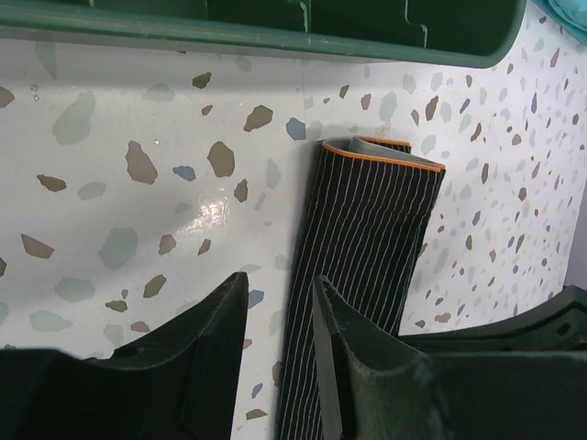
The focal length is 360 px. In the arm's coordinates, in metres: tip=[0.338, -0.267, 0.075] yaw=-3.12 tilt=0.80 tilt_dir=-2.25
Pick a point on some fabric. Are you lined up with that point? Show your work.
Fabric: at (368, 215)
Going straight down, the gripper lands at: (219, 242)
Error right in the image ≈ 0.087 m
Error up in the image ≈ 0.009 m
Image right, in the arm's axes = (cos(yaw), sin(yaw)) = (cos(-3.12), sin(-3.12)) = (-1.000, -0.022)
Image up, in the arm's axes = (-sin(yaw), cos(yaw)) = (0.022, -1.000)
Move = error right * image right + error up * image up = 0.087 * (-1.000, -0.022) + 0.009 * (0.022, -1.000) = (-0.087, -0.011) m
Goal = tip + move = (0.338, -0.267) + (-0.087, -0.011) = (0.251, -0.278) m
Length of the move = sqrt((-0.087)^2 + (-0.011)^2) = 0.088 m
Lined up (within 0.02 m)? 0.088 >= 0.02, so no
